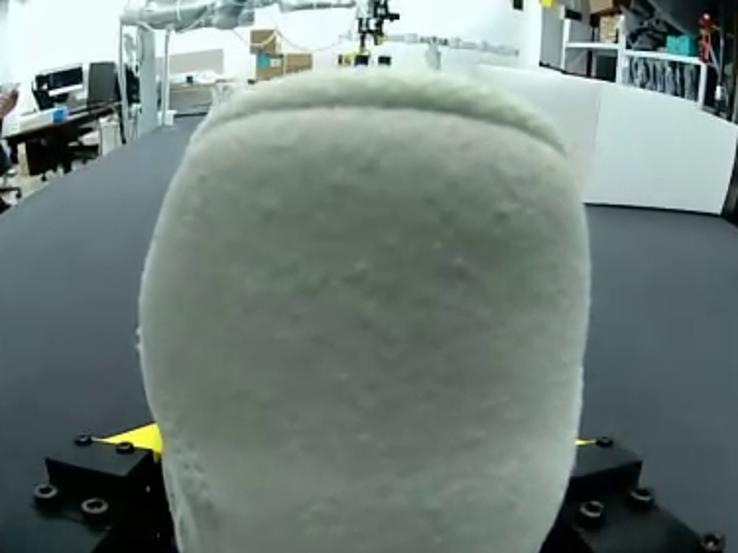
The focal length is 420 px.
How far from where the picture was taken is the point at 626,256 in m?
0.306

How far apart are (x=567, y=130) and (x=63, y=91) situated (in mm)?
5385

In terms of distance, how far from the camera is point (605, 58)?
11.833ft

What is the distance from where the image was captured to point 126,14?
1.351 metres

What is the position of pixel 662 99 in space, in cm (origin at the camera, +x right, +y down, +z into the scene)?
(34.3, -20.1, 35.8)

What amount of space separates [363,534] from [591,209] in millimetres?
455

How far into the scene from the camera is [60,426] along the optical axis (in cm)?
12.9

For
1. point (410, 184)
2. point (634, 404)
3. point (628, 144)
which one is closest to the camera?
point (410, 184)

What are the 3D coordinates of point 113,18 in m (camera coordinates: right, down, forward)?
(-2.943, -3.013, 3.437)

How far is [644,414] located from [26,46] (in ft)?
19.547

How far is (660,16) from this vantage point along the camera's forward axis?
88.90 inches

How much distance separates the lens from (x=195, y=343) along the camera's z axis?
5.1 cm

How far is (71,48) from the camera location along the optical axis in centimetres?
341.2

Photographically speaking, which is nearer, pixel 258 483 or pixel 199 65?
pixel 258 483

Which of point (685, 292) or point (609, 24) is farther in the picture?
point (609, 24)

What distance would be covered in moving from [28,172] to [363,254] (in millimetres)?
5015

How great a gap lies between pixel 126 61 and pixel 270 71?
2.326 m

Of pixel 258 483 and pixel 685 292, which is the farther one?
pixel 685 292

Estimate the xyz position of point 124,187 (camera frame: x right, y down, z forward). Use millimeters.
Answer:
(-283, -103, 414)

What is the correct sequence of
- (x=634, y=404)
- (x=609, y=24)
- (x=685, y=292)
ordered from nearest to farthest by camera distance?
(x=634, y=404)
(x=685, y=292)
(x=609, y=24)

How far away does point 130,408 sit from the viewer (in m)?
0.146

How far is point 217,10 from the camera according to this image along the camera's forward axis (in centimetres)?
136.2

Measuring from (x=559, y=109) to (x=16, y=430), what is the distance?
56.6 cm
